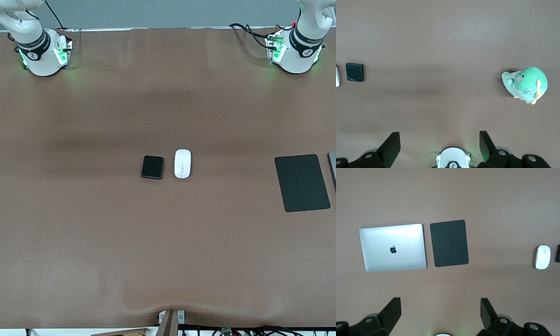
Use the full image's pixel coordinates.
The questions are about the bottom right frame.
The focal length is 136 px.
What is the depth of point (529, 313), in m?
0.683
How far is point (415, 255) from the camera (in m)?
0.648
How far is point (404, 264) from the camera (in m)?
0.657
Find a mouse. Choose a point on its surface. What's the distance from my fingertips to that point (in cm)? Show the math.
Where the fingertips would meet: pixel (440, 304), depth ≈ 16.4 cm
Mouse: pixel (543, 257), depth ≈ 61.5 cm
Ahead = object depth − fingertip depth = 61.5 − 16.4 = 45.1 cm
Right of the fingertips ≈ 44.0 cm
Down from the fingertips ≈ -4.6 cm
Straight-line distance = √(ahead² + right² + down²) = √(45.1² + 44.0² + (-4.6)²) = 63.2 cm
